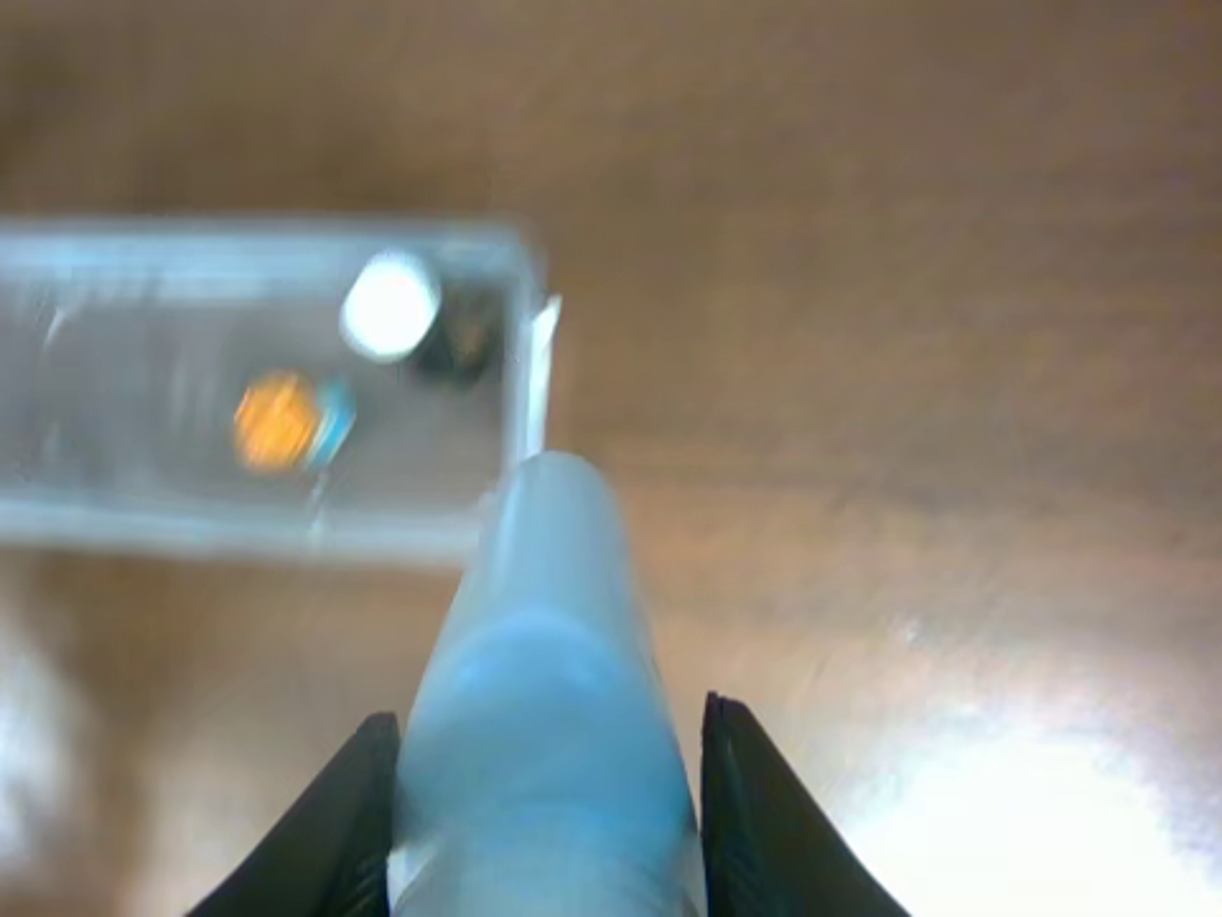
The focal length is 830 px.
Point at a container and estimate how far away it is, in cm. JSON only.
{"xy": [87, 342], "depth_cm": 47.5}
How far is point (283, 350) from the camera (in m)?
0.452
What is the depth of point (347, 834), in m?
0.068
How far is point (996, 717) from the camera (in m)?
0.390
